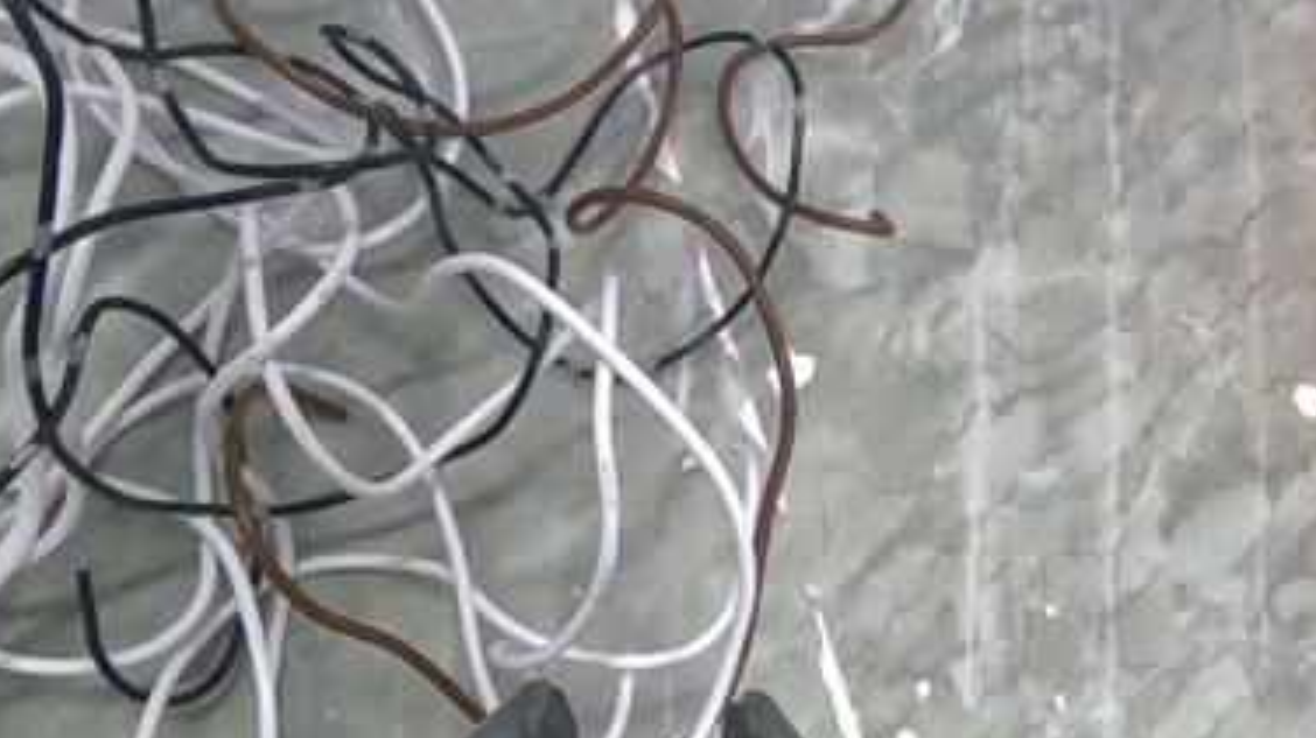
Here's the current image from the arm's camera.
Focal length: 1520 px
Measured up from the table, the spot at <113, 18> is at 0.0 centimetres.
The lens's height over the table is 19.9 centimetres.
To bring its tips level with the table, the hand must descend 6.2 centimetres.
